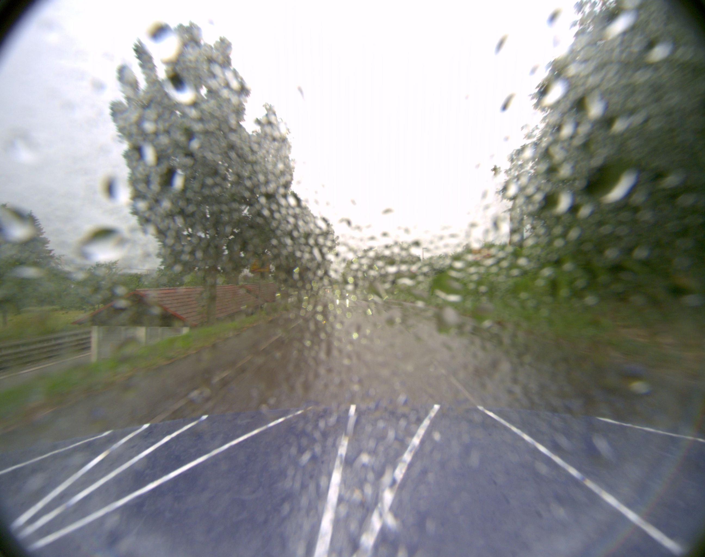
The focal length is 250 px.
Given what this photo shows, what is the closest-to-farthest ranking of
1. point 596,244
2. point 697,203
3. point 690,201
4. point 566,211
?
point 690,201
point 697,203
point 596,244
point 566,211

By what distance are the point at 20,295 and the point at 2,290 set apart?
1.06 meters

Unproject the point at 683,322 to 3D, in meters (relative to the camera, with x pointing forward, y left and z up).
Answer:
(4.91, -6.54, -0.81)

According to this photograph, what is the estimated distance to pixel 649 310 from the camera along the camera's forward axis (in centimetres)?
558

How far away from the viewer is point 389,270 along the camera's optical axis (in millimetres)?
60824

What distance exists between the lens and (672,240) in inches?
191

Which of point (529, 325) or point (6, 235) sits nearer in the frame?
point (529, 325)

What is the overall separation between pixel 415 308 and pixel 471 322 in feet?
30.2

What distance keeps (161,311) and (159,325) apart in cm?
77

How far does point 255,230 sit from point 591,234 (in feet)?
31.7

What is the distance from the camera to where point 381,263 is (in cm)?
6364

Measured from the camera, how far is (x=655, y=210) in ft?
14.1

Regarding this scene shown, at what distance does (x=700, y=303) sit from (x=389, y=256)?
190 feet

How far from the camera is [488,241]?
3291 cm

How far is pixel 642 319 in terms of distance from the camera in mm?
5591

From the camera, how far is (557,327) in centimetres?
659

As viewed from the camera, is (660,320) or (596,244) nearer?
(660,320)

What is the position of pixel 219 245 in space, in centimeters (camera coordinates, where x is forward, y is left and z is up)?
(930, 504, 136)

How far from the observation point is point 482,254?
465 inches

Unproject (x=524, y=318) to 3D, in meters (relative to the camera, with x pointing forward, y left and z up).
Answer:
(7.98, -5.49, -1.20)

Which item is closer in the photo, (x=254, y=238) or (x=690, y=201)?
(x=690, y=201)

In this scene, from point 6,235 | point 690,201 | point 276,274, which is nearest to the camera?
point 690,201

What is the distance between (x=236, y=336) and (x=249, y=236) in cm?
370
